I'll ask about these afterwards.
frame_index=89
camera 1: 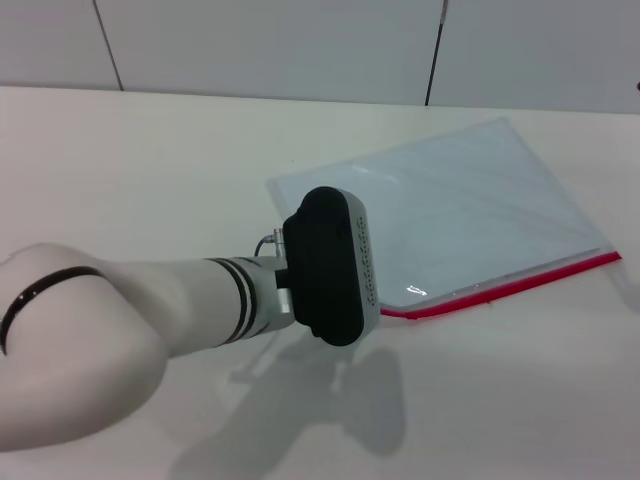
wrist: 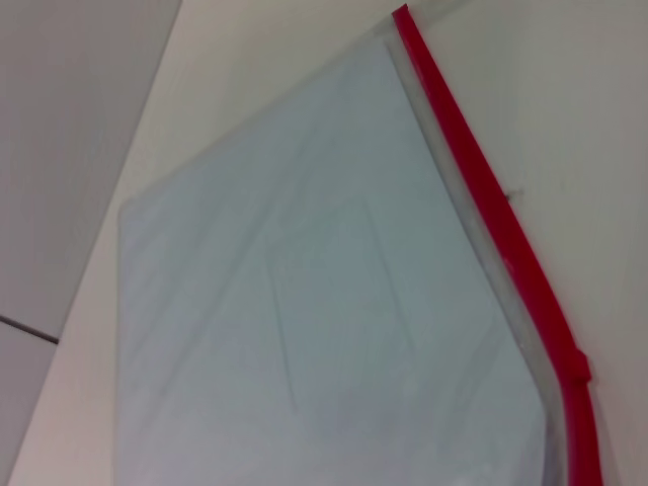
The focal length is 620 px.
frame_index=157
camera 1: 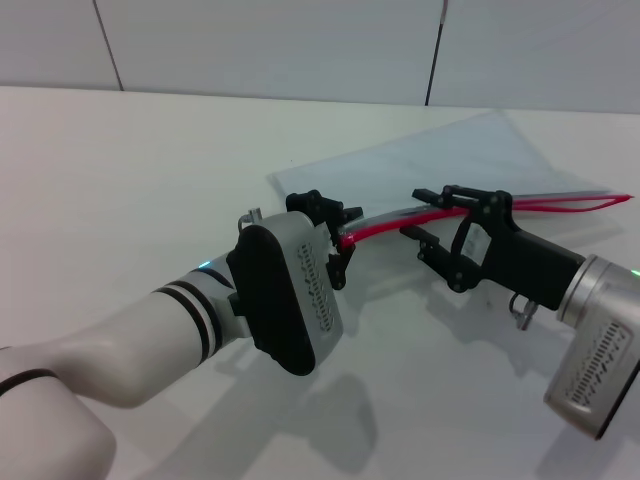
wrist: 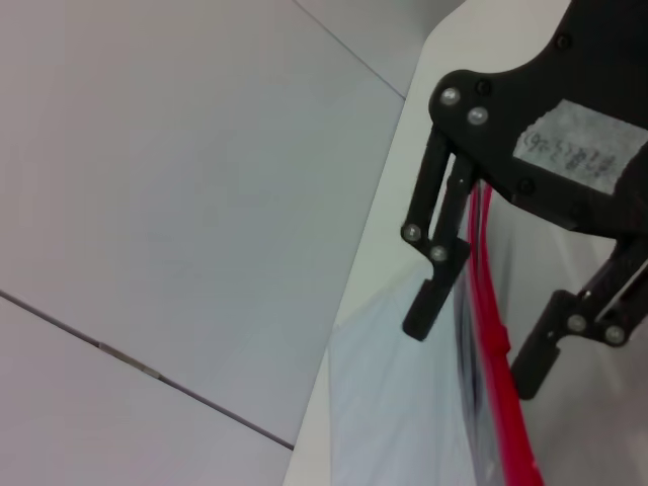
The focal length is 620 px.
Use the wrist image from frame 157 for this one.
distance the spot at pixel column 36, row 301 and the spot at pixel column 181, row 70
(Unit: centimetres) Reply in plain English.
Approximately 21.5 cm.

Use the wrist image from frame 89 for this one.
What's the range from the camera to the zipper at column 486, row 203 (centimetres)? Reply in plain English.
I'd estimate 25.5 cm.

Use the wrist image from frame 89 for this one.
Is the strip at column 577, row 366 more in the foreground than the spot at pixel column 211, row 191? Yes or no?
Yes.

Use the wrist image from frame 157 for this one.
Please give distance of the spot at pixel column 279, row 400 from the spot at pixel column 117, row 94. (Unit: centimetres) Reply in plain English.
It comes to 25.3 cm.

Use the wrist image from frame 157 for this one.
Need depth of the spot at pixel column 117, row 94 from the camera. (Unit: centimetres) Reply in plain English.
44.9 cm.

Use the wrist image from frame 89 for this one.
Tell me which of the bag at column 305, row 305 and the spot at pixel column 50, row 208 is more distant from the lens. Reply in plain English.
The spot at pixel column 50, row 208 is further.

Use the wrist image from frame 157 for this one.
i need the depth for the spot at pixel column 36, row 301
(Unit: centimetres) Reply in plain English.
About 37.9 cm from the camera.

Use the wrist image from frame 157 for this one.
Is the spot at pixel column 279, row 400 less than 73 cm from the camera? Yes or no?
Yes.

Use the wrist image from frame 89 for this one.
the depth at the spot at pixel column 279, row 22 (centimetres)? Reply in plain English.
Approximately 41.5 cm.

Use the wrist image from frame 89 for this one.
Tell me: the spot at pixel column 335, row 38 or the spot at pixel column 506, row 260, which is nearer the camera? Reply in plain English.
It looks like the spot at pixel column 506, row 260 is nearer.

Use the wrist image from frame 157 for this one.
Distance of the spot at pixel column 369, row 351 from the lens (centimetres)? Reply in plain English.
The spot at pixel column 369, row 351 sits about 44.8 cm away.

